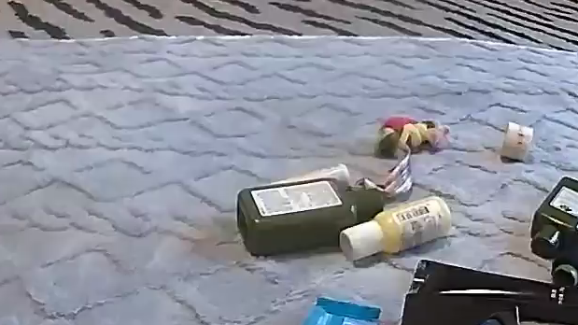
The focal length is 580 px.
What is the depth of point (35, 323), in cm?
32.5
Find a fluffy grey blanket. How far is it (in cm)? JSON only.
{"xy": [53, 211], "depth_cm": 42.9}
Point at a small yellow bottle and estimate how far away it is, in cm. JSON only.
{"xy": [395, 226], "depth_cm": 38.5}
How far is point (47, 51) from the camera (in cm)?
74.9
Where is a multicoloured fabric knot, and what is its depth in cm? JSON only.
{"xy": [410, 137], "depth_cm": 50.7}
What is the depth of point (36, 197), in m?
0.443
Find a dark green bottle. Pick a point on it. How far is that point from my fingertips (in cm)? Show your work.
Where the fingertips would meet: at (241, 310), depth ~ 13.1 cm
Dark green bottle: at (301, 216), depth ~ 39.0 cm
Forward = object depth - fingertip depth = 39.0 - 13.1 = 25.9 cm
Right of the fingertips ~ 4.0 cm
Down from the fingertips ~ 0.3 cm
Total distance = sqrt(forward**2 + right**2 + down**2) = sqrt(25.9**2 + 4.0**2 + 0.3**2) = 26.2 cm
